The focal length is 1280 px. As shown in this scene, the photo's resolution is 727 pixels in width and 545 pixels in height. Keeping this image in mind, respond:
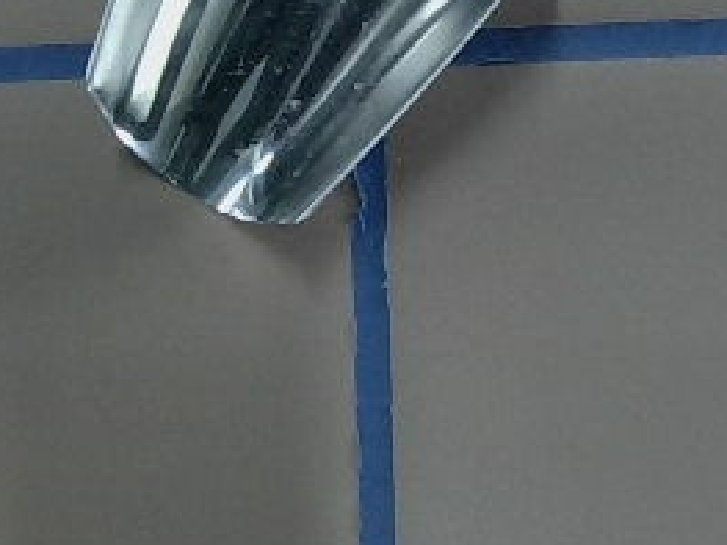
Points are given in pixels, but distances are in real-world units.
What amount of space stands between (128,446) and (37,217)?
68 millimetres

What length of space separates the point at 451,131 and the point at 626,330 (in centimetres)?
7.1

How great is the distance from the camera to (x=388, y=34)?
0.32 m

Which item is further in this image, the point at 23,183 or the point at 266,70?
the point at 23,183

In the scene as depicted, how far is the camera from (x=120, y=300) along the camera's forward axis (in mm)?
357

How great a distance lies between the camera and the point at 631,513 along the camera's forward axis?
13.71 inches

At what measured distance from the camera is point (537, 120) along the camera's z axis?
0.34 meters

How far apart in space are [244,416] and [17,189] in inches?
3.51

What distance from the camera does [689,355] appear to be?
1.130 feet

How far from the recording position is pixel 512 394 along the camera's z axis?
34.9cm

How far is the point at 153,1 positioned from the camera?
1.072 feet

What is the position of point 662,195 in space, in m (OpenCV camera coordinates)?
(0.080, -0.021, 0.342)

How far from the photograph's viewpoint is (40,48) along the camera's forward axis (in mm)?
354

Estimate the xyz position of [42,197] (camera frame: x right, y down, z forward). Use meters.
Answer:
(-0.089, -0.021, 0.357)

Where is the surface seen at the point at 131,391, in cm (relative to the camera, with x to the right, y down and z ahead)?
(-6.4, 3.2, 35.8)

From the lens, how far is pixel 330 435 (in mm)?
354

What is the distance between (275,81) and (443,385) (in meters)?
0.09

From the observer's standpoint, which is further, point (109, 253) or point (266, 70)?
point (109, 253)

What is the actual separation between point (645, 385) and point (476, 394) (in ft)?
0.15

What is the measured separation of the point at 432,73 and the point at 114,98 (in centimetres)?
8.5
